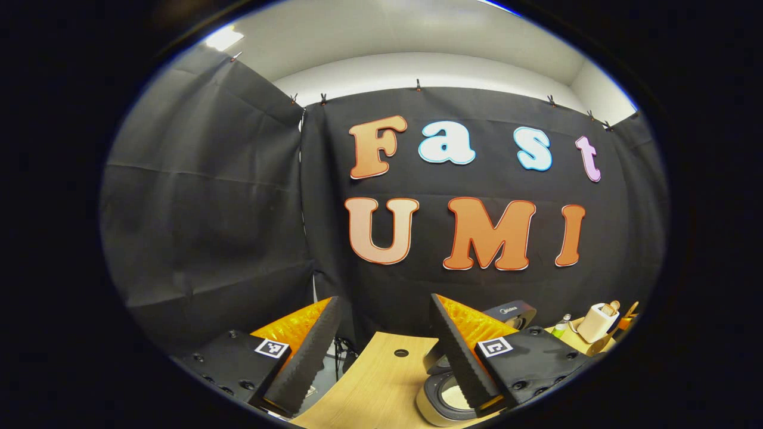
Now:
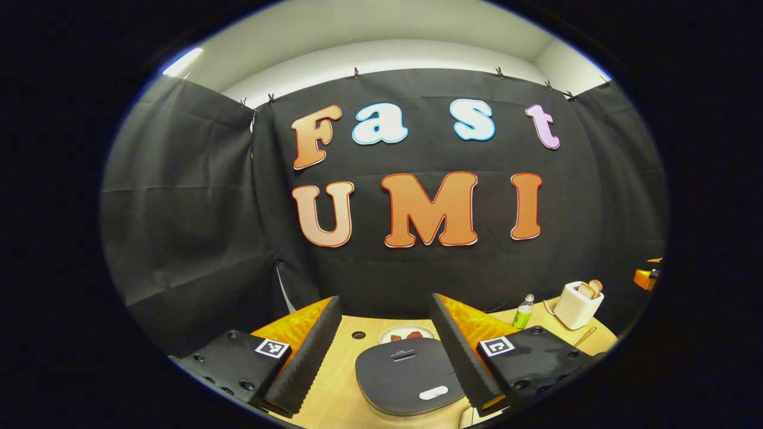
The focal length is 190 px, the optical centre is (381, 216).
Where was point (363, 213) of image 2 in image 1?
[424, 232]
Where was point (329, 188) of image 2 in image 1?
[390, 203]
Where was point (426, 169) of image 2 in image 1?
[490, 194]
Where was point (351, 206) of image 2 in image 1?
[413, 225]
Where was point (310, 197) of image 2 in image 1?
[366, 210]
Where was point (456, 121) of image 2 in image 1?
[520, 150]
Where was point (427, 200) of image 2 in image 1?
[490, 226]
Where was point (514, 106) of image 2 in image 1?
[566, 138]
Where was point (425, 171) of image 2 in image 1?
[490, 197]
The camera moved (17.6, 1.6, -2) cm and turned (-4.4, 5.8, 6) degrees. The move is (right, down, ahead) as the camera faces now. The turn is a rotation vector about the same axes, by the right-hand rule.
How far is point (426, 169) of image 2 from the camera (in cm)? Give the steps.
Same point in image 1: (490, 194)
Lens distortion: too large to triangulate
Depth by eye ≈ 71.2 cm
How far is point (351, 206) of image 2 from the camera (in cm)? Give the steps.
Same point in image 1: (413, 225)
Lens distortion: small
Without the rotation = (413, 225) rotated by (4.4, -5.8, -6) degrees = (394, 208)
Shift in x = 394 − 351 = 43 px
Pixels from centre = 394 − 381 = 13 px
Depth = (focal length × move right − pixels from centre × move ahead) / shift = (190 × 17.6 − 13 × (-2)) / 43 = (3344 − (-26)) / 43 = 3370 / 43 = 78.4 cm
